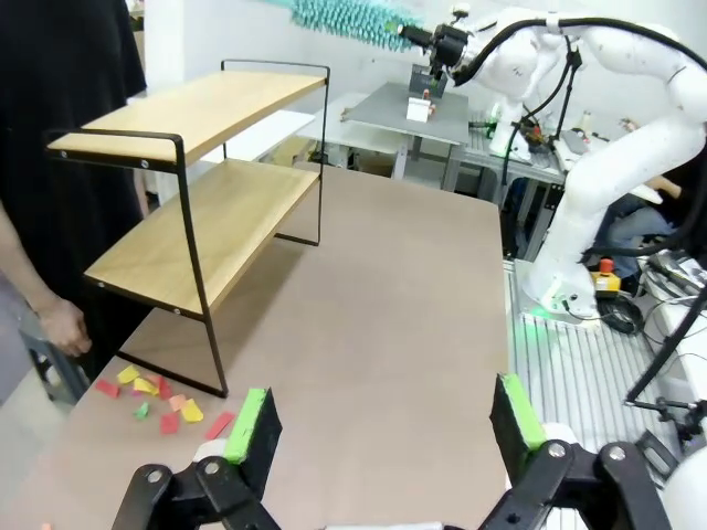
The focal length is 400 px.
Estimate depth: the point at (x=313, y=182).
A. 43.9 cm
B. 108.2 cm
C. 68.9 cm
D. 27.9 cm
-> C. 68.9 cm
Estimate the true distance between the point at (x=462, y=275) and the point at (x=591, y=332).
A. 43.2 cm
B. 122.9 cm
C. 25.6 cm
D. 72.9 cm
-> A. 43.2 cm
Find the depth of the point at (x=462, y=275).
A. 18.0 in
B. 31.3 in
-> B. 31.3 in
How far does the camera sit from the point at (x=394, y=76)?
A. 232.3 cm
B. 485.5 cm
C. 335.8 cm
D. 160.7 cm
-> C. 335.8 cm
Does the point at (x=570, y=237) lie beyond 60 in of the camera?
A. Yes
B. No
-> B. No
